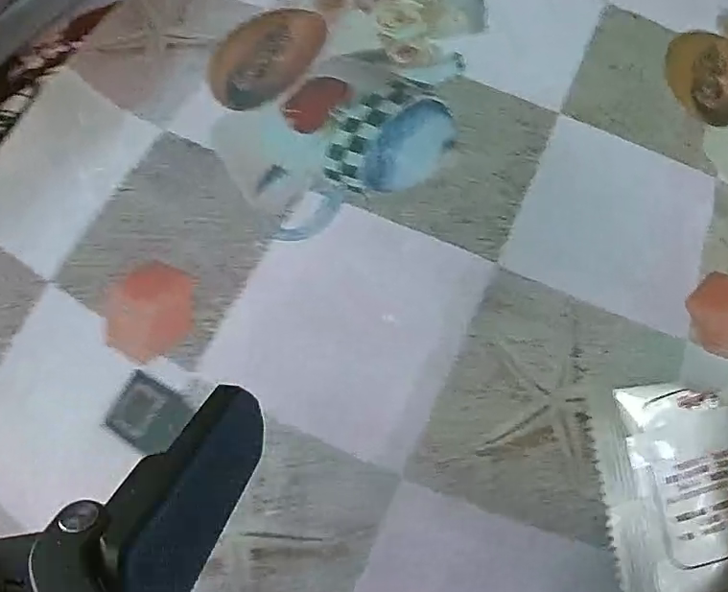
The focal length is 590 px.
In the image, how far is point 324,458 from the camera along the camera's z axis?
144mm

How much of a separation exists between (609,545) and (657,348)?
0.191ft

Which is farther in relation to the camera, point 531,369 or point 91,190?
point 91,190

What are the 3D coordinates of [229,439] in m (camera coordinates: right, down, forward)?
(-0.026, 0.027, 0.106)

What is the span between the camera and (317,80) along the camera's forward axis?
19.9 cm

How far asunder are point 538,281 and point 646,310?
1.32 inches

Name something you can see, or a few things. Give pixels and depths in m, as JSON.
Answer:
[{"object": "white packet", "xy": [694, 510], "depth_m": 0.118}]

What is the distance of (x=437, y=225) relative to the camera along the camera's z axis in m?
0.17

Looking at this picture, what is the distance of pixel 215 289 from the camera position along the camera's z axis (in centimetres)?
16.7

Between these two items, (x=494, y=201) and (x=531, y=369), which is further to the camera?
(x=494, y=201)

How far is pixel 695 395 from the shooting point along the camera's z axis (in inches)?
5.19

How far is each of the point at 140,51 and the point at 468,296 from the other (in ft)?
0.51

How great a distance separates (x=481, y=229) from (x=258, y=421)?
90mm

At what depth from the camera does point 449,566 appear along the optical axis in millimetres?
131

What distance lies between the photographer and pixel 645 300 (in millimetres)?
158

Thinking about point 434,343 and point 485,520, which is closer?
point 485,520

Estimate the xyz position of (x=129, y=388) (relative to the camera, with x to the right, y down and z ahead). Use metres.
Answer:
(-0.066, 0.026, 0.155)

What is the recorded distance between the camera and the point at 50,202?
183 mm
